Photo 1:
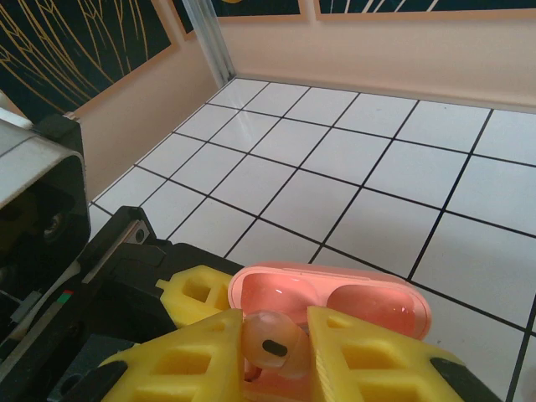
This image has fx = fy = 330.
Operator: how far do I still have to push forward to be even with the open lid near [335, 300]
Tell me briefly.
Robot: About 0.4 inches, forward only.
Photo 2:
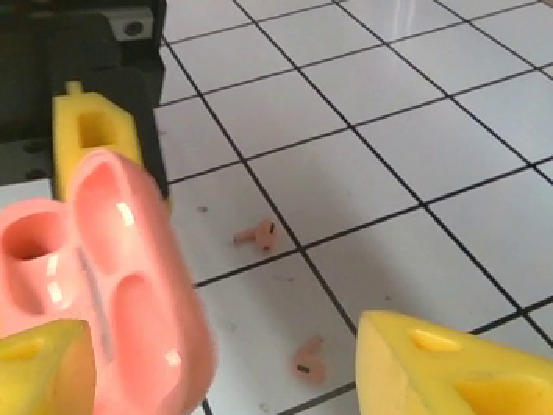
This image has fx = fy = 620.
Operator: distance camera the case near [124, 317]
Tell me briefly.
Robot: 4.9 inches or so.
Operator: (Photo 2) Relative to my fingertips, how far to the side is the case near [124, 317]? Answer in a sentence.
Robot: It comes to 0.8 inches left.
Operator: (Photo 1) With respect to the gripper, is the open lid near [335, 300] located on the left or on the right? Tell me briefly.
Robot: Right for the open lid near [335, 300].
